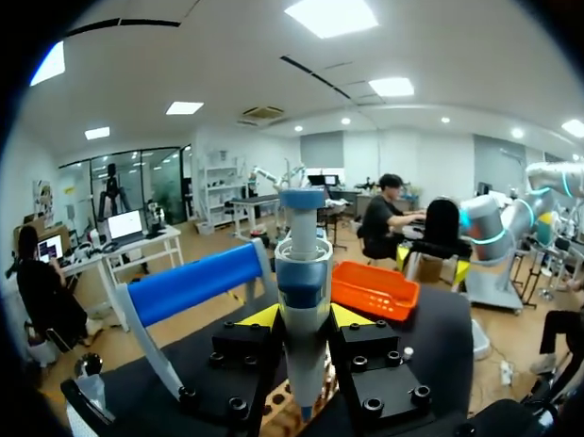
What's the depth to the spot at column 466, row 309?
~43.2 centimeters

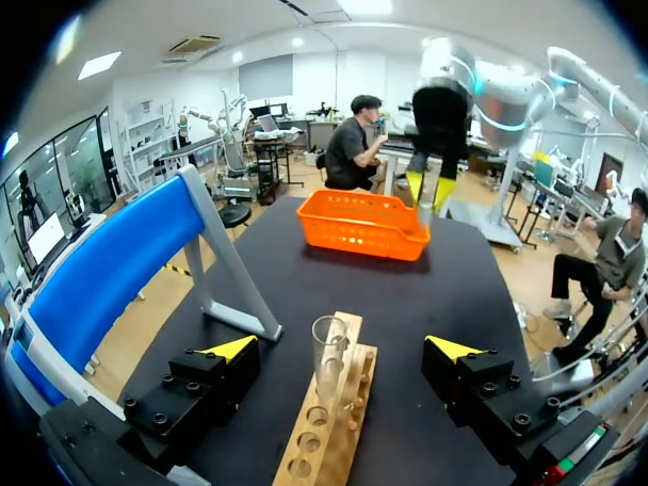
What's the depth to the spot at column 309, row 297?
~40.9 centimeters

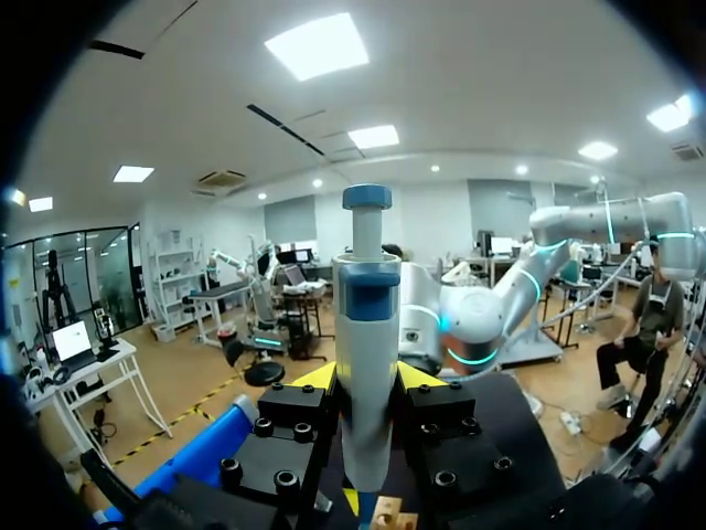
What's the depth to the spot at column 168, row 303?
~308.3 centimeters

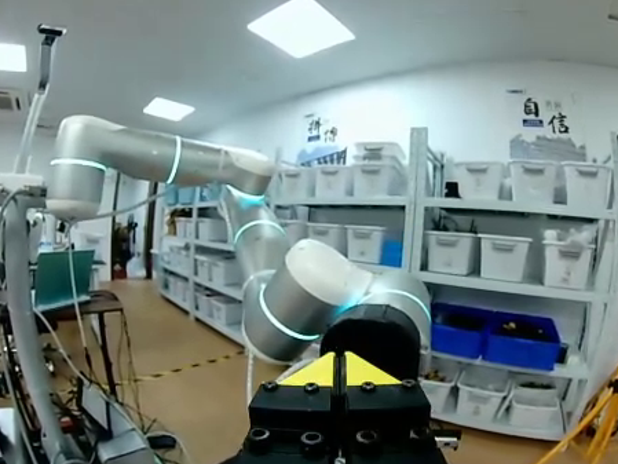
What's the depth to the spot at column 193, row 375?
~190.8 centimeters

